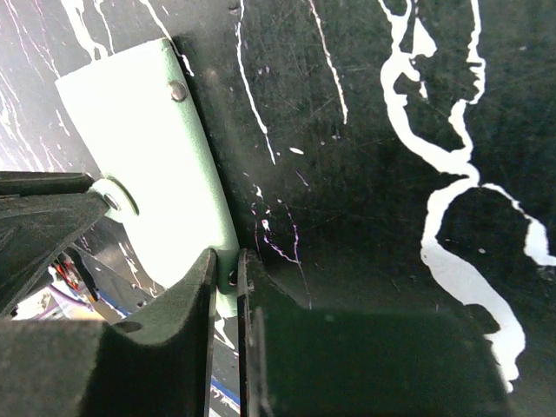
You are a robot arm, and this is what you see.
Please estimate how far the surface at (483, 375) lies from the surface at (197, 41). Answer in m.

0.109 m.

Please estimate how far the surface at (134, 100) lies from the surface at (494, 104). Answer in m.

0.104 m.

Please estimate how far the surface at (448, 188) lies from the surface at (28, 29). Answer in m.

0.204 m.

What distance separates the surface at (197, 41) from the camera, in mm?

110 mm.

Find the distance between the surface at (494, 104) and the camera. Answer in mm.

72 mm.

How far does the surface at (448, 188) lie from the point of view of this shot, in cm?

8.6 cm.

